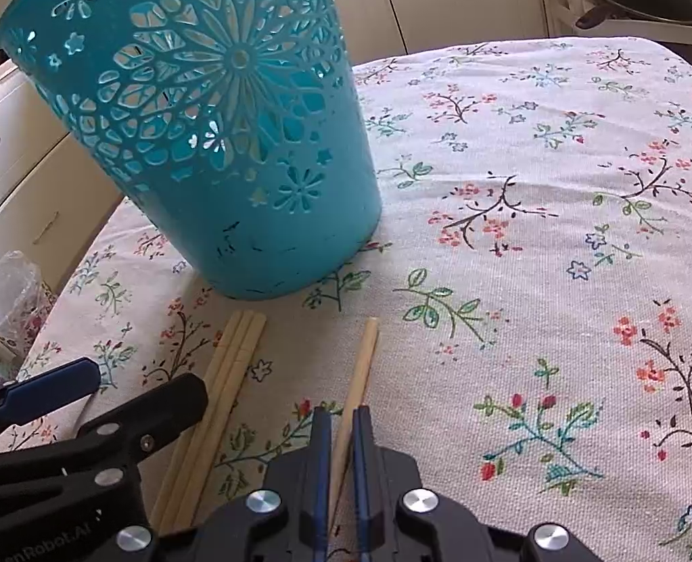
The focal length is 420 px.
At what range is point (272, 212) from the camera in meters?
0.150

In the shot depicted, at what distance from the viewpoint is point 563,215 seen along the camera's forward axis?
160mm

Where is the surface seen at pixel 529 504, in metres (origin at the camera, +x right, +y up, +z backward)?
(0.050, -0.058, -0.092)

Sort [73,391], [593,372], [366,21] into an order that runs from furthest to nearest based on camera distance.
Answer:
[366,21]
[73,391]
[593,372]

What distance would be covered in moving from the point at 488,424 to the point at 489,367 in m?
0.020

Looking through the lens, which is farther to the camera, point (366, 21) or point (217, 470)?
point (366, 21)

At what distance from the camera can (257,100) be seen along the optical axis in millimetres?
122

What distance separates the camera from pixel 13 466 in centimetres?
7.1

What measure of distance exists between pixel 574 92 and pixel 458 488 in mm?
252

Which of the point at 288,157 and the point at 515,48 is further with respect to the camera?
the point at 515,48

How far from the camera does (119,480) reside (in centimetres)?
7.3

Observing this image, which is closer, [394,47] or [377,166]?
[377,166]

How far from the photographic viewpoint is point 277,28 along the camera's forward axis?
112 millimetres

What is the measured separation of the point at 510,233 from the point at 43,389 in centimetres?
21.9

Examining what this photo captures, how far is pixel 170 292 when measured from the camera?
0.698 feet

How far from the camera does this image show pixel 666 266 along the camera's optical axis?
0.125 m

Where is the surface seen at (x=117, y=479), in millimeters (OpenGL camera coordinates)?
(-50, -42, -74)

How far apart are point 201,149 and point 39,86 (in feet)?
0.230

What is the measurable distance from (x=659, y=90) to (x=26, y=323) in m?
1.132

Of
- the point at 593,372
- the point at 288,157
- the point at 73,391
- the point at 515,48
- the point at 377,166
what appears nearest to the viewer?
the point at 593,372

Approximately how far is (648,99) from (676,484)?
23.9 centimetres

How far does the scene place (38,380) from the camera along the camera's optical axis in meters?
0.150

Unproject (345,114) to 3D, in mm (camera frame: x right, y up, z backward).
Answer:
(0, 64, -152)
